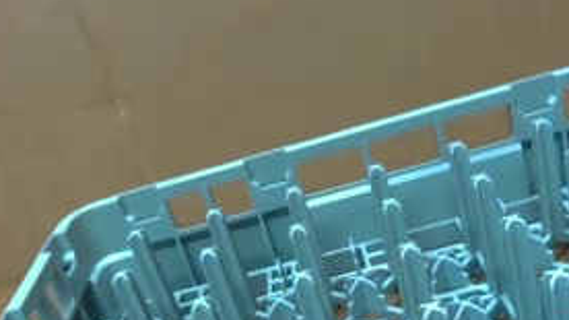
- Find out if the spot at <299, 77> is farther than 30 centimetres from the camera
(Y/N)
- Y
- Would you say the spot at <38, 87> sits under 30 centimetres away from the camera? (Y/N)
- N
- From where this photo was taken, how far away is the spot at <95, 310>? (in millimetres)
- 455 millimetres
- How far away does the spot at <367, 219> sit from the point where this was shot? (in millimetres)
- 480 millimetres
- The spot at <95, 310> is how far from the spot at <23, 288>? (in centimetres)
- 8.4 centimetres
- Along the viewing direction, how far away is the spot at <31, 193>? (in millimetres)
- 627 millimetres
